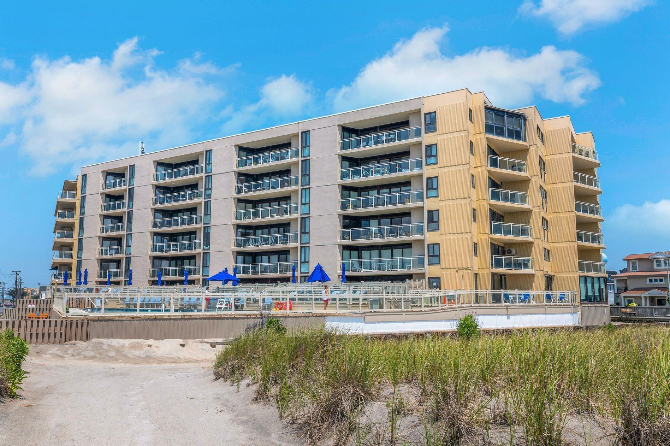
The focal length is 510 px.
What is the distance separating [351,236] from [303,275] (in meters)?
5.18

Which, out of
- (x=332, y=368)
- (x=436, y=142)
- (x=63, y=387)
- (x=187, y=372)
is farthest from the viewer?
(x=436, y=142)

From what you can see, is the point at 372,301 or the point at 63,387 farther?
the point at 372,301

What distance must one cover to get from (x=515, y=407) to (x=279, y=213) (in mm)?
38218

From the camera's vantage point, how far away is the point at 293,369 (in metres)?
9.51

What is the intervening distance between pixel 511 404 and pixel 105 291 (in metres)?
32.7

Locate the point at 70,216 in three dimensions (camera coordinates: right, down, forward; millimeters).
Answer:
(-32648, -768, 62578)

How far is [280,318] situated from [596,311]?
25906 millimetres

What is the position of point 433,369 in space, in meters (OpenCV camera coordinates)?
(1.39, 2.06, 7.20)

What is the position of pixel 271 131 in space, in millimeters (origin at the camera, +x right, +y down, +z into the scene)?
(-5564, -7987, 44593)

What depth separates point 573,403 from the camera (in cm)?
637

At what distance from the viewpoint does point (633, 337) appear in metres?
10.5

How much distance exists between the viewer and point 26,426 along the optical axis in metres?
7.76

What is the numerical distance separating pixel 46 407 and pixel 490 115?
3442cm

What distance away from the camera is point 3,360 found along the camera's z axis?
921 cm

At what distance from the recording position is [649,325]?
1922 cm

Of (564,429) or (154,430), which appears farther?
(154,430)

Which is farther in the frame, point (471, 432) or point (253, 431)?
point (253, 431)

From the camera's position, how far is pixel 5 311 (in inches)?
1370

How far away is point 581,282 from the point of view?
40252mm

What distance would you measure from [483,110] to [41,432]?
34.7m

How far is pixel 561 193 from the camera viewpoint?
40.6 meters

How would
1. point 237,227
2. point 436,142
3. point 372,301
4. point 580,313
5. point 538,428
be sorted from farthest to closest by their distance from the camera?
point 237,227
point 436,142
point 580,313
point 372,301
point 538,428
